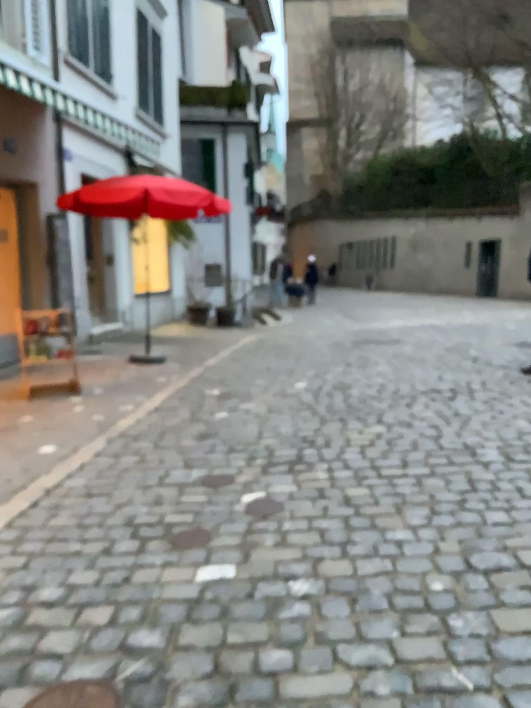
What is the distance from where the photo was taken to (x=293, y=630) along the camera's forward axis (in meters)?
2.01

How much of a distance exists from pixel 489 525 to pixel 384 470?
83 cm

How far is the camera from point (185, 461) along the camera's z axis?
12.3 feet

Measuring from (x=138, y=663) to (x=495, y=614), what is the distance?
3.92 ft

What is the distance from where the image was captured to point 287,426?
4.41m

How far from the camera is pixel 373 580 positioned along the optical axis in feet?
7.49

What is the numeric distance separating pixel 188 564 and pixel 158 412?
2437 mm

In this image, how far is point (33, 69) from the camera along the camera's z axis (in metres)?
4.65

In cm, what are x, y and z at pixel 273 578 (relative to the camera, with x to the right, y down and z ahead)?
(4, 91, 235)

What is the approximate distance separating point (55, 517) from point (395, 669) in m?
1.88

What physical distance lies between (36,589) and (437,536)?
1.67 meters

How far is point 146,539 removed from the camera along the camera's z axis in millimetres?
2734

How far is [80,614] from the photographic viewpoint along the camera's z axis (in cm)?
217

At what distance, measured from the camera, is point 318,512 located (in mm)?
2953

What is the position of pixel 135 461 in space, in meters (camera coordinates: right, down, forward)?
(-0.81, 0.72, 3.75)

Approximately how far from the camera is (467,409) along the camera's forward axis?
4570 mm

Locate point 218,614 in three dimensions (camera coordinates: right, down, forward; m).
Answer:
(-0.16, 0.95, 2.13)
